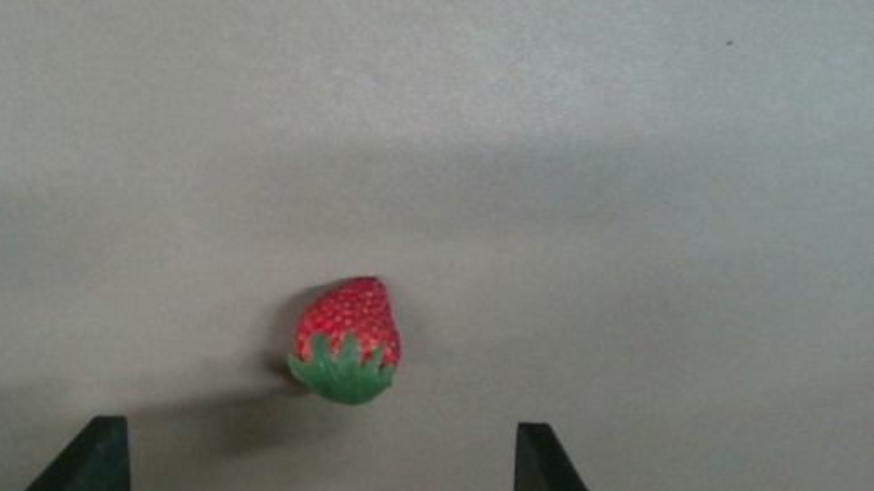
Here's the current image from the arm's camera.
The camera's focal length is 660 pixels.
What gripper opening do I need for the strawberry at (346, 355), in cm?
Roughly 3.1 centimetres.
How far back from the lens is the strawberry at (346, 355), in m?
Roughly 0.176 metres.
